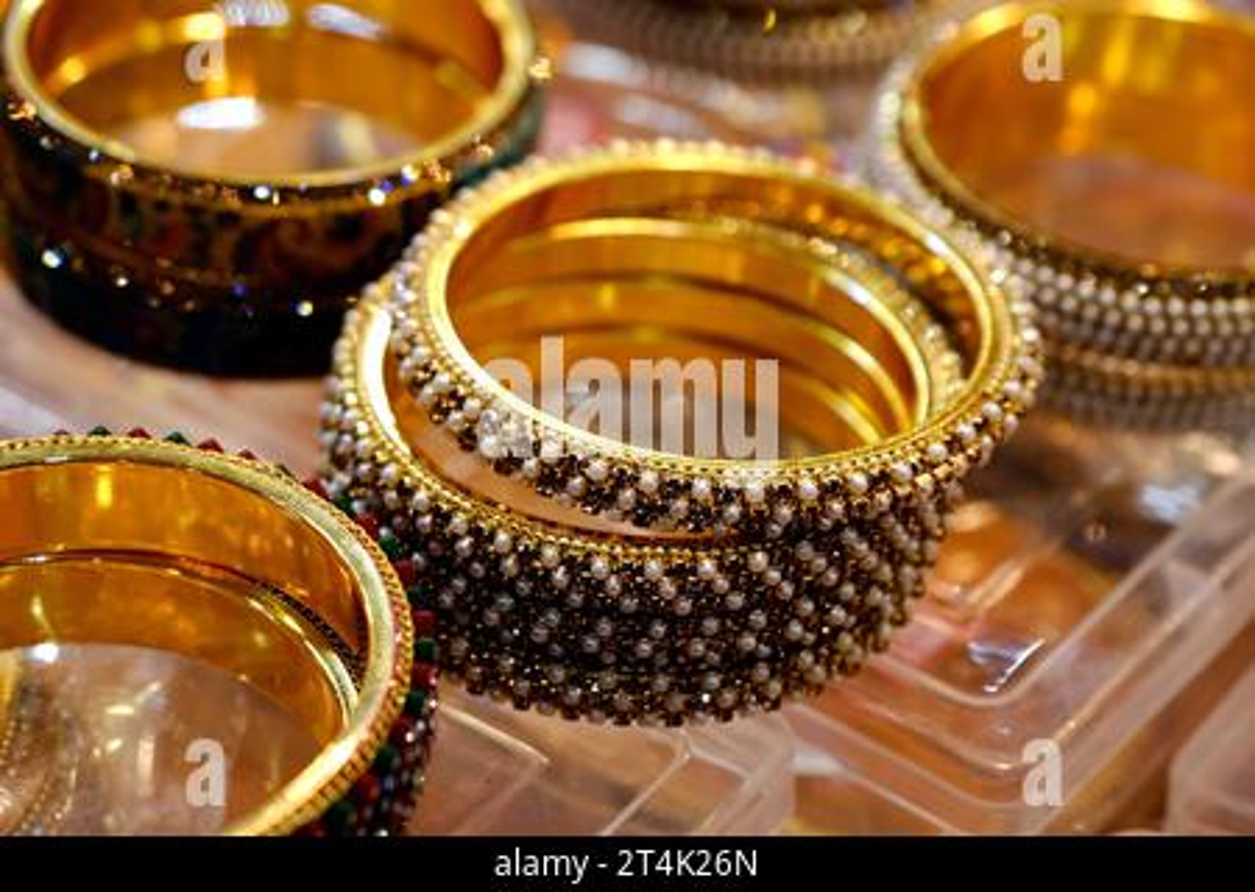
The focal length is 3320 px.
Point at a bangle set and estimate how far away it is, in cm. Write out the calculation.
Location: (620, 528)
Endpoints: (330, 478), (1033, 383)
Apparent size = √((1033 - 330)² + (478 - 383)²) = 709 px
Real size ≈ 7.8 cm
Depth = focal length × real size / apparent size = 3320 × 7.8 / 709 = 36.5 cm
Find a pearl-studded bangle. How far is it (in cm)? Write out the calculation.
Location: (695, 478)
Endpoints: (394, 305), (1036, 372)
Apparent size = √((1036 - 394)² + (372 - 305)²) = 645 px
Real size ≈ 7.2 cm
Depth = focal length × real size / apparent size = 3320 × 7.2 / 645 = 37.1 cm
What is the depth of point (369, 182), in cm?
38.9
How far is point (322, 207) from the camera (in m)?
0.387
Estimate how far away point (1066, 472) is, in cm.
42.3
